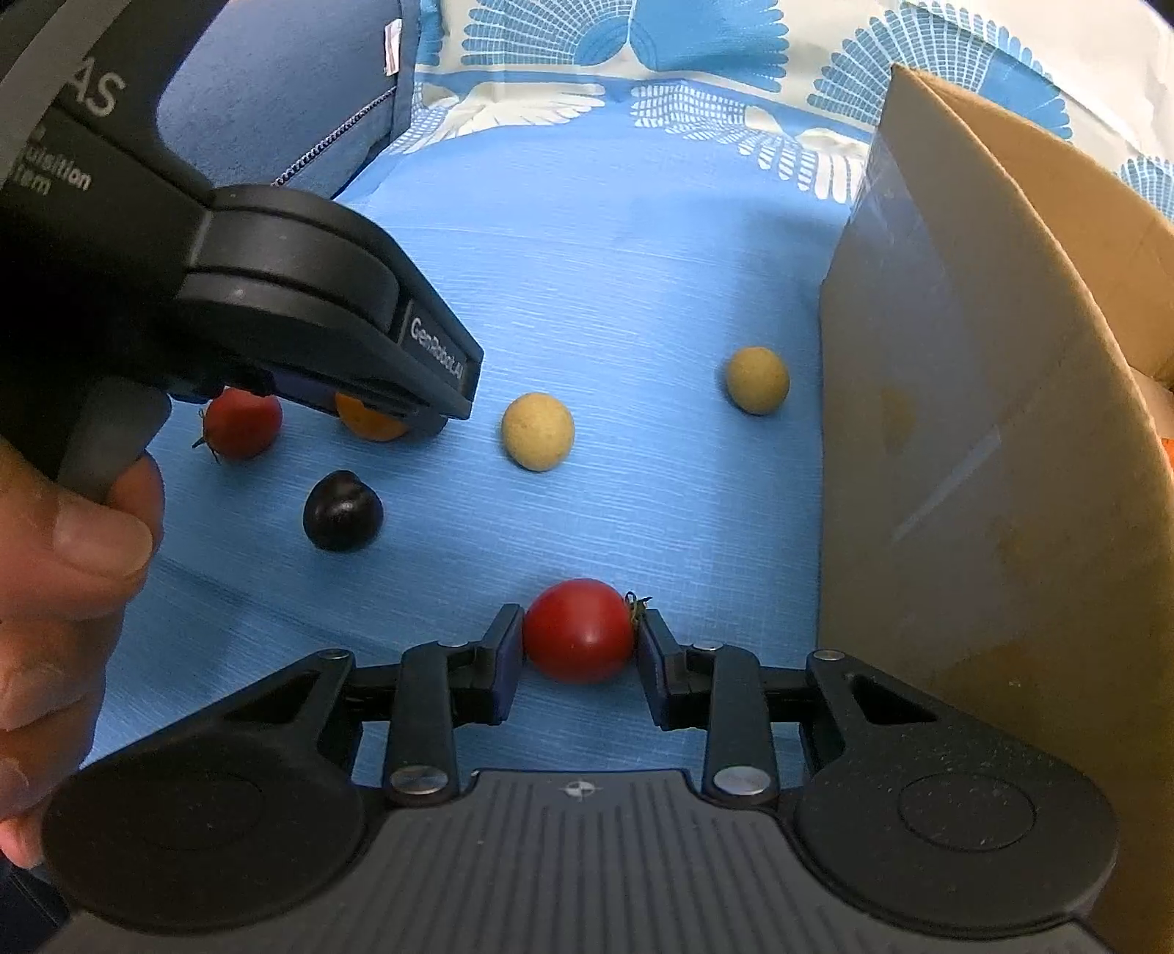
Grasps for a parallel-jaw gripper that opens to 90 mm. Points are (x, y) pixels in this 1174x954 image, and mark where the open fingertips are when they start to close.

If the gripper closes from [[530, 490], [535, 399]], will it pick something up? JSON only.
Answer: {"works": true}

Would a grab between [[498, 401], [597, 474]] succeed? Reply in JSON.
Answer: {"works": true}

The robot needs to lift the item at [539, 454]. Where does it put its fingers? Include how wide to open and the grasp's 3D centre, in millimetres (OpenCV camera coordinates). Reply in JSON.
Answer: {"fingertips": [[475, 448], [602, 437]], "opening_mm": 47, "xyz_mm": [-15, -19, 201]}

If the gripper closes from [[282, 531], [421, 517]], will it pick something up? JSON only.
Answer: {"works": true}

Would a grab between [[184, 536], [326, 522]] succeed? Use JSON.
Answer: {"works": false, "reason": "finger_hits_object"}

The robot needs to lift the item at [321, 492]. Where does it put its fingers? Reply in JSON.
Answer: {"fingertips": [[296, 536], [404, 508]]}

